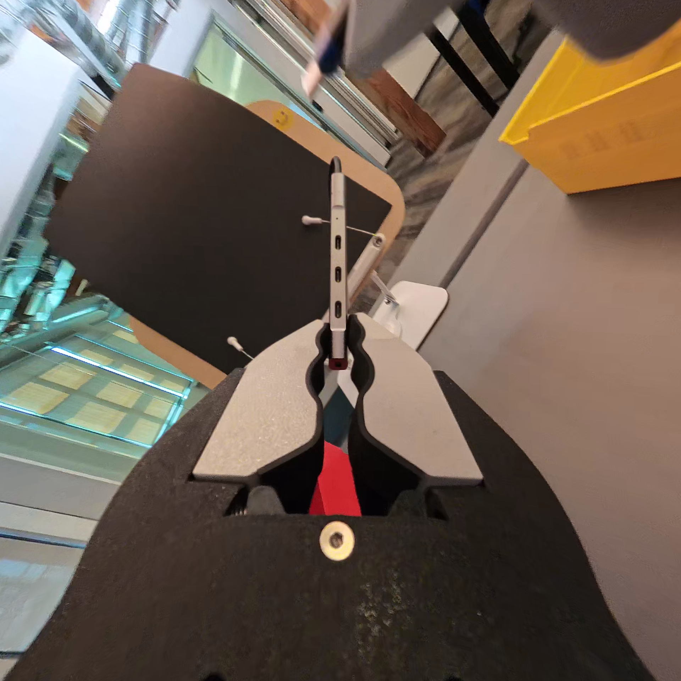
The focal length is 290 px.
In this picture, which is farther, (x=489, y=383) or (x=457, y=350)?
(x=457, y=350)

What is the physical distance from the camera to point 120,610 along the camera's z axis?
41 mm

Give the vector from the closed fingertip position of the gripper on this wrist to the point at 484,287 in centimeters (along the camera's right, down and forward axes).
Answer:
(18.0, -5.7, 21.1)

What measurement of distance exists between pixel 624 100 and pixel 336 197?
0.736ft

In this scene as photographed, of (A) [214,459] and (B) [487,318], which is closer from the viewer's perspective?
(A) [214,459]

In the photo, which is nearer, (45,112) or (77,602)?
(77,602)

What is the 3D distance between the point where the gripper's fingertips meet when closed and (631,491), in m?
0.207

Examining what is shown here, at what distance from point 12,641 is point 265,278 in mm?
3160

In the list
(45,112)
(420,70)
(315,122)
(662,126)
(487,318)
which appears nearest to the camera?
(662,126)

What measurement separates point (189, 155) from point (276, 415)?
1.350ft

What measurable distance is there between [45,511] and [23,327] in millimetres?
2143

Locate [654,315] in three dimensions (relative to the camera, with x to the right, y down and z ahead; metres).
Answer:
(0.226, -0.018, 0.206)

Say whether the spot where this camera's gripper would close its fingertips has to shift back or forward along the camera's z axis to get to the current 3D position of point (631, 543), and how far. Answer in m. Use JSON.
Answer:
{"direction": "forward", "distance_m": 0.021}

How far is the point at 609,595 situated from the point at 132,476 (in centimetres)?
25.0

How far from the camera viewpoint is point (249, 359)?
0.361 meters

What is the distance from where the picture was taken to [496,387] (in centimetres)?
27.9

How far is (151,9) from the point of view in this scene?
2470 millimetres

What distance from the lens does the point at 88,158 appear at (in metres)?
0.401

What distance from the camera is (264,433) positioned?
0.238ft

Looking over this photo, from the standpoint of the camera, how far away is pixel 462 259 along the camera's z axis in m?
0.419

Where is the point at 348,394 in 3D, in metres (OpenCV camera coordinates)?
(0.013, 0.092, 0.490)

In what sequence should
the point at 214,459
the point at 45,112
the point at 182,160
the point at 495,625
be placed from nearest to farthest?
the point at 495,625 < the point at 214,459 < the point at 182,160 < the point at 45,112

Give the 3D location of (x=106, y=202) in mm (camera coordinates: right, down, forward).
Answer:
(-315, -186, 385)

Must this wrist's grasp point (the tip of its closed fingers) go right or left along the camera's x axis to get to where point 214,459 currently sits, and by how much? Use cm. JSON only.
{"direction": "left", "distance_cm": 2.8}

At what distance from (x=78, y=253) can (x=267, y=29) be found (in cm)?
490.1

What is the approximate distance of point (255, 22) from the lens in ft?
11.426

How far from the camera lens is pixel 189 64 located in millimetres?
2994
